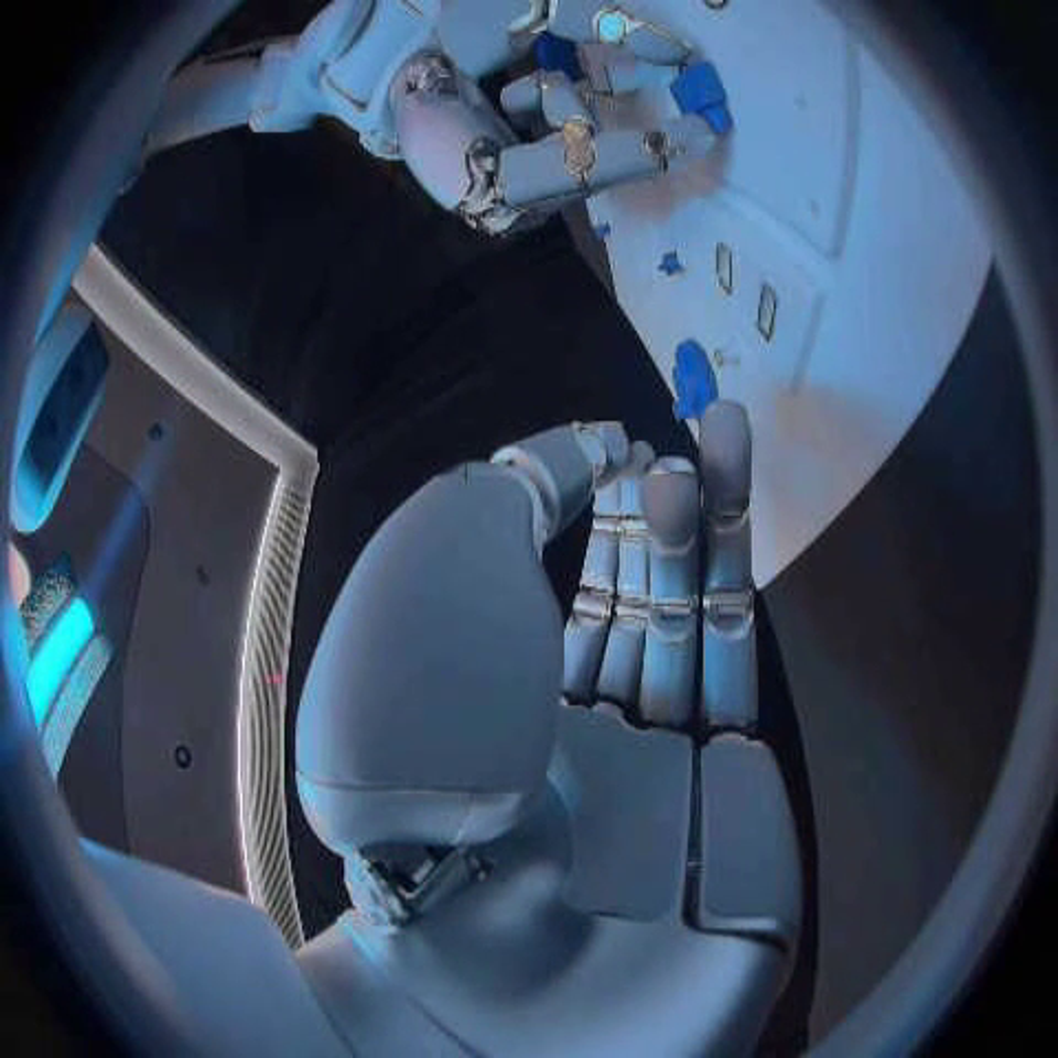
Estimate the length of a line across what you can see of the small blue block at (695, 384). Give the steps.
Physical size: about 5.1 cm
Opposite edges: (695, 342), (695, 417)
Size in the image = 417 - 342 = 75 px
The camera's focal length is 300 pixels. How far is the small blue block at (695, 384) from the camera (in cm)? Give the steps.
Depth = focal length * physical size / size in the image = 300 * 5.1 / 75 = 20.4 cm
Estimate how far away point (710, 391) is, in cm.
20.5
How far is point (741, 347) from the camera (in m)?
0.143
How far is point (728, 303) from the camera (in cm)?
13.4
